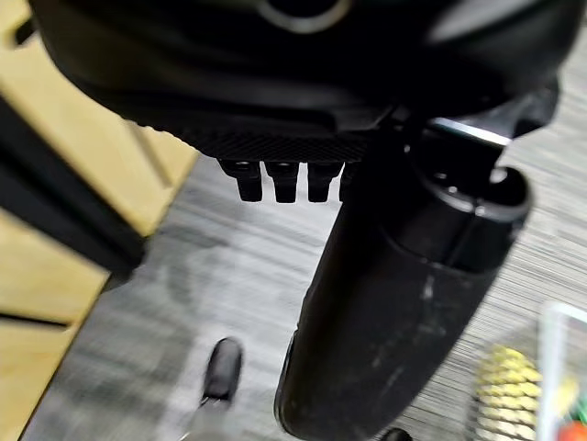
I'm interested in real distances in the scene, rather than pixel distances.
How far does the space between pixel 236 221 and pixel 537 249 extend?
90.8cm

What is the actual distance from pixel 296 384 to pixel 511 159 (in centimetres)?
121.0

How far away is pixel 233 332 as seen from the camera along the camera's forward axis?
62.2 centimetres

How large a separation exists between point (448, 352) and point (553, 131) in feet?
4.84

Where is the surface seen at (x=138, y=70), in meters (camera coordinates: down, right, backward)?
(-0.028, -0.029, -0.048)

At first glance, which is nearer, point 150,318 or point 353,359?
point 353,359

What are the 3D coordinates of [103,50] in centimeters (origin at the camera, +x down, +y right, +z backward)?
(-3.0, -3.3, -4.5)

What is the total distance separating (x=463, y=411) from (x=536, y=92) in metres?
0.81

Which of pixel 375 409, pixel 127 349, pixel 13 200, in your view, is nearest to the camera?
pixel 375 409

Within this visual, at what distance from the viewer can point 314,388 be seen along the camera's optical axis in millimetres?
80

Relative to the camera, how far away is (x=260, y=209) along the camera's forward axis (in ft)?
2.44

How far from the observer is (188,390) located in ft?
1.87

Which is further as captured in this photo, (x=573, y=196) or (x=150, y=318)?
(x=573, y=196)

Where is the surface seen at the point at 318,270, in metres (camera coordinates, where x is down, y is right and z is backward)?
(0.010, 0.003, -0.075)

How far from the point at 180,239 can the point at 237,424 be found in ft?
1.37

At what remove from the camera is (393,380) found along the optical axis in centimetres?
7.3

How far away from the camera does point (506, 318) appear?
2.455 ft

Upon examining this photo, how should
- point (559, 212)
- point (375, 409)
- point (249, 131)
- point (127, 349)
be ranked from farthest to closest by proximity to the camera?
point (559, 212) → point (127, 349) → point (375, 409) → point (249, 131)

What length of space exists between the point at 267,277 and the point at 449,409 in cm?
51.9

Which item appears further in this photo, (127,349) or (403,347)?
(127,349)

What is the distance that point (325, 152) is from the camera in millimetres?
80

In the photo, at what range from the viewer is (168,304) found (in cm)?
61.9

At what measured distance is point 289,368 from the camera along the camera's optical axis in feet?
0.30
